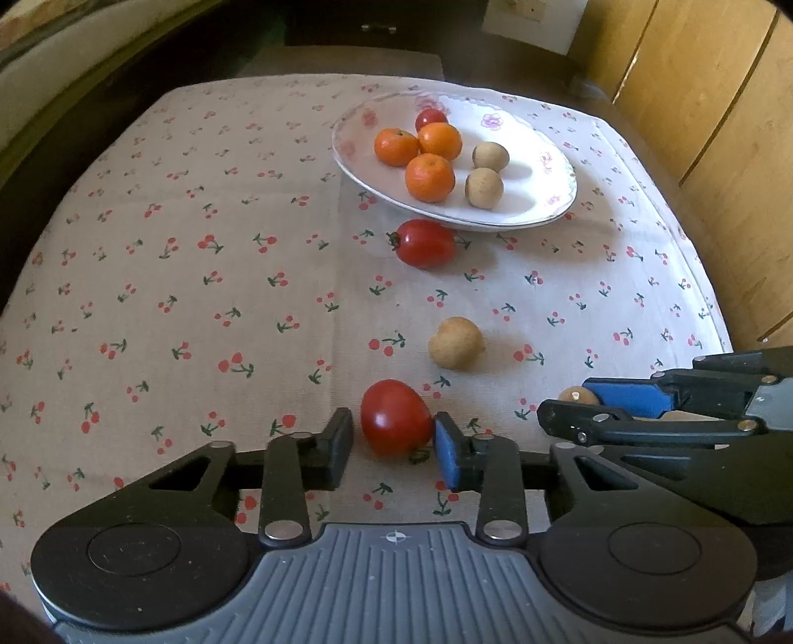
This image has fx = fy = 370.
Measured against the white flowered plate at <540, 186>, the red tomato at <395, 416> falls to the left in the image.
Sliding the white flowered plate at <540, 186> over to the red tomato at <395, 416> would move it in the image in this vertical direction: down.
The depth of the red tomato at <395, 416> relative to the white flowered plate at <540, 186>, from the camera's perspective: closer.
